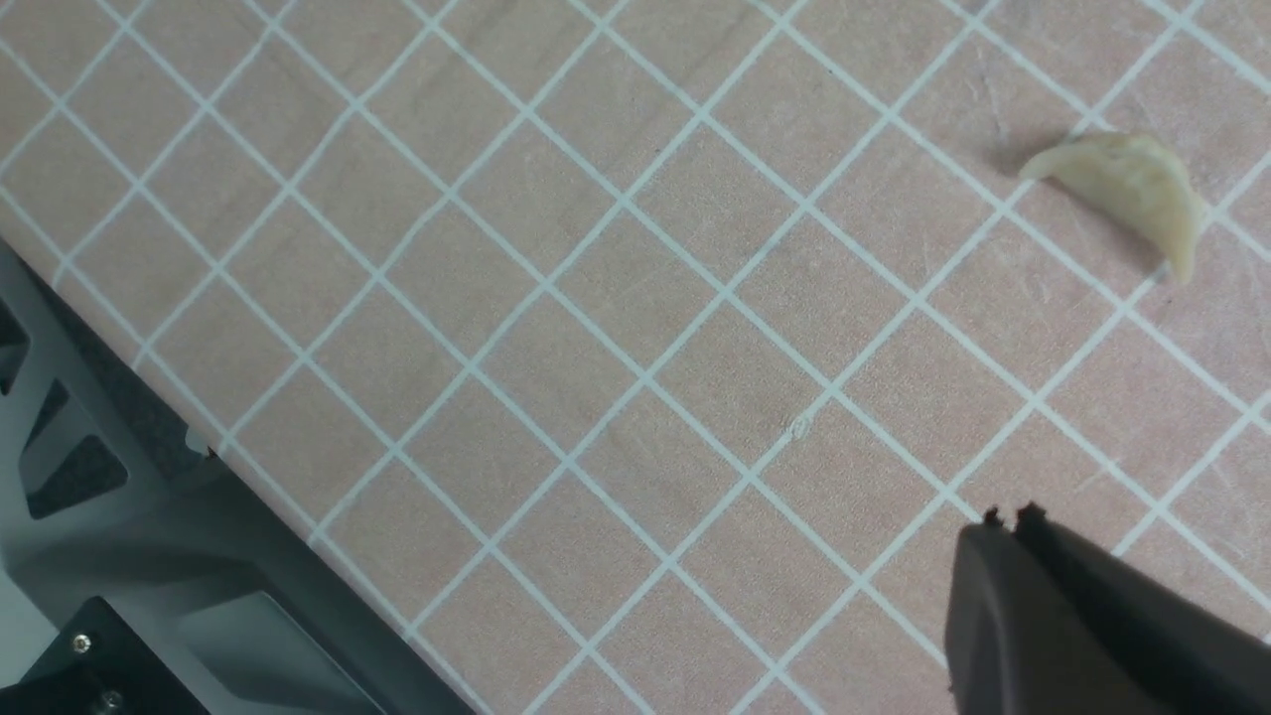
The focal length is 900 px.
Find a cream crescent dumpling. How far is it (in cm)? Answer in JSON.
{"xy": [1122, 188], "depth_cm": 26.9}
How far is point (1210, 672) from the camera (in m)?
0.079
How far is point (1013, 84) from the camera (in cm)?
29.5
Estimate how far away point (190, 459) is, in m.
0.572
